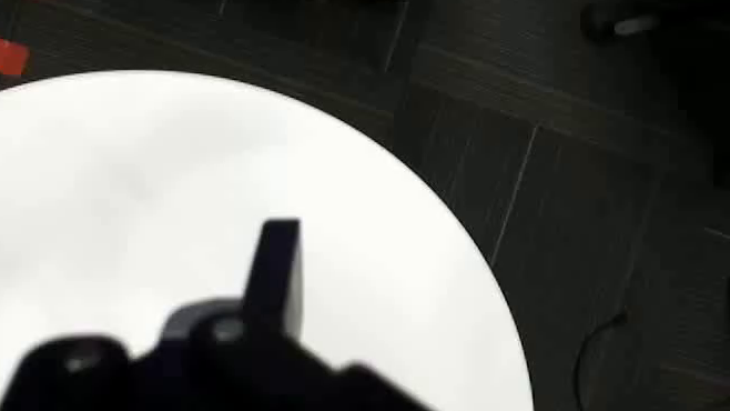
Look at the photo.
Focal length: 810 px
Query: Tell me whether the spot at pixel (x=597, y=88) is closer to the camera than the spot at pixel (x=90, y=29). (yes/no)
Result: no
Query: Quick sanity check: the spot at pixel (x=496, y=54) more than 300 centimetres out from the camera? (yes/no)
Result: no
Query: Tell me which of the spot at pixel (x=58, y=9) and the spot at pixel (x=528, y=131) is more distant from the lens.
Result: spot at pixel (x=528, y=131)
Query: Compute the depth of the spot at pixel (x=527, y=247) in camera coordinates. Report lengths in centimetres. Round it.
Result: 147
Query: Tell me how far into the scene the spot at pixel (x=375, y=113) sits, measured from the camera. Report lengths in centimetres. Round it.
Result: 138
